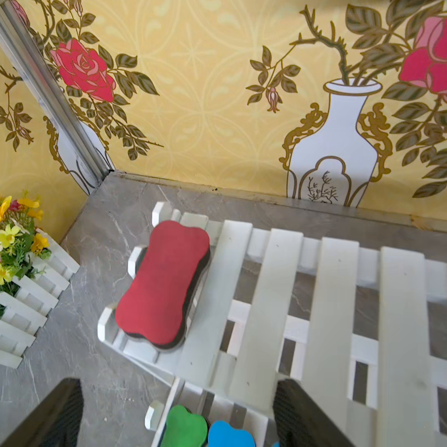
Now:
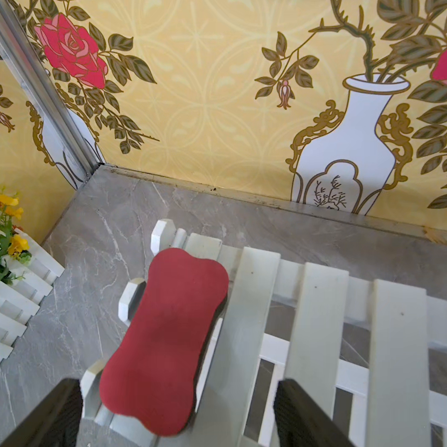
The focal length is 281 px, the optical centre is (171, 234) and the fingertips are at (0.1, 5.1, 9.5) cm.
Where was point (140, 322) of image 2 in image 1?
[144, 273]
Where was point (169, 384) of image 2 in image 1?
[165, 312]
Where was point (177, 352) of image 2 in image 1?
[171, 291]
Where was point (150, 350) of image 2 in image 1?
[151, 291]
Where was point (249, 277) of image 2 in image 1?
[228, 241]
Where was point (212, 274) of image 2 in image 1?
[198, 237]
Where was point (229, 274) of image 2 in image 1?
[211, 238]
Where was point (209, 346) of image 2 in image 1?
[197, 288]
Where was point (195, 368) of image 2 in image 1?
[184, 300]
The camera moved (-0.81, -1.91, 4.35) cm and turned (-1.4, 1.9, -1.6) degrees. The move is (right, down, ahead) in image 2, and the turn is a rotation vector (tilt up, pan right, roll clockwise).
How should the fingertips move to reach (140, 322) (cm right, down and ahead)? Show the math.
In image 1: (144, 273)
Lens distortion: small
Without the rotation = (144, 273) rotated by (1.4, -1.9, 1.6) degrees = (134, 265)
Shift in y = 265 - 322 = -57 px
Pixels from centre = 265 - 234 = 31 px
Depth = (focal length * move down - pixels from centre * move ahead) / shift = (281 * (-1.91) - 31 * 4.35) / (-57) = (-536.71 - 134.85) / (-57) = -671.56 / (-57) = 11.8 cm
Right of the camera: about -1.3 cm
Down from the camera: about 3.5 cm
Offset = (right, down, depth) - fingertips = (-1.3, 3.5, 11.8) - (0.1, 5.1, 9.5) = (-1.4, -1.6, 2.3) cm
Between the fingers? no
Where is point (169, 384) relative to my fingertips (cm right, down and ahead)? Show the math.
In image 1: (165, 312)
Lens distortion: small
Without the rotation = (165, 312) rotated by (1.4, -1.9, 1.6) degrees = (154, 304)
Shift in y = 304 - 384 = -80 px
Pixels from centre = 304 - 234 = 70 px
Depth = (focal length * move down - pixels from centre * move ahead) / shift = (281 * (-1.91) - 70 * 4.35) / (-80) = (-536.71 - 304.5) / (-80) = -841.21 / (-80) = 10.5 cm
Right of the camera: about -0.1 cm
Down from the camera: about 5.3 cm
Offset = (right, down, depth) - fingertips = (-0.1, 5.3, 10.5) - (0.1, 5.1, 9.5) = (-0.2, 0.2, 1.0) cm
Between the fingers? maybe
